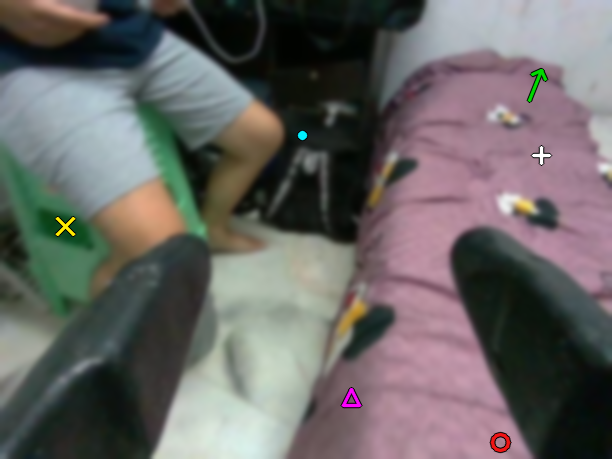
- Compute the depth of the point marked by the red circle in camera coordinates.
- around 39.2cm
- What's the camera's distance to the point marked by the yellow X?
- around 88.9cm
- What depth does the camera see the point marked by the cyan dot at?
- around 114.7cm
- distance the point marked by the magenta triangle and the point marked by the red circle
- around 16.8cm
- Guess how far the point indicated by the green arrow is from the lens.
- around 120.7cm
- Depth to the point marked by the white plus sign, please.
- around 91.6cm
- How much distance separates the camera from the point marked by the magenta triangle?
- around 48.3cm
